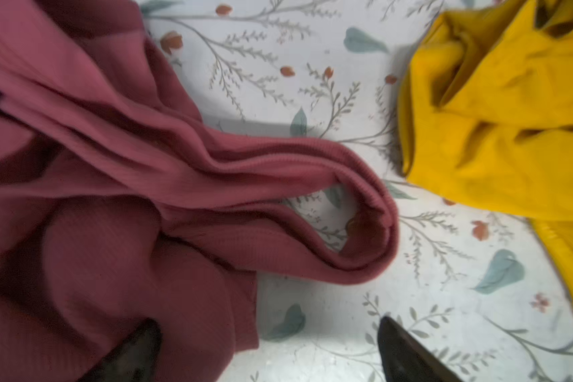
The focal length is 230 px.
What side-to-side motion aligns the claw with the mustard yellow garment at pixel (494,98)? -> Maybe 12.5 cm to the right.
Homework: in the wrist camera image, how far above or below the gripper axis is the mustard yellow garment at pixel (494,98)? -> It's 7.9 cm up.
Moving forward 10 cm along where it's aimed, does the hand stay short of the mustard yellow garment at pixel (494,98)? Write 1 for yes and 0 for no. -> 0
